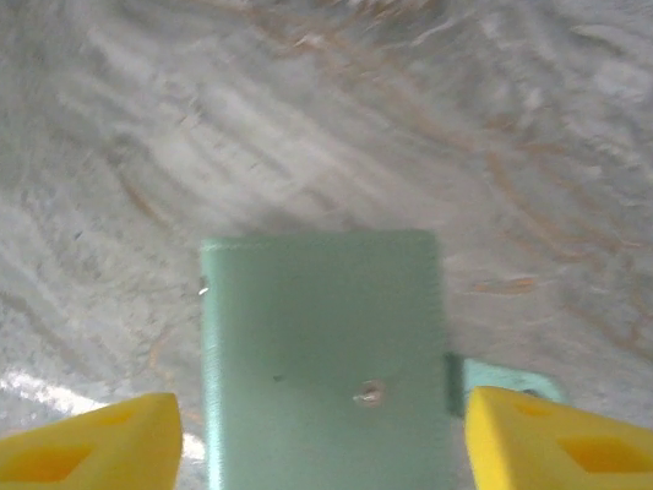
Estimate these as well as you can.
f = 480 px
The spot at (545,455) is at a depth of 0.07 m.
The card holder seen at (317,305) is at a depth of 0.15 m.
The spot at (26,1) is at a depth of 0.17 m.
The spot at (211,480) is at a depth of 0.15 m.
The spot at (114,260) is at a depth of 0.17 m.
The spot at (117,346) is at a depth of 0.17 m.
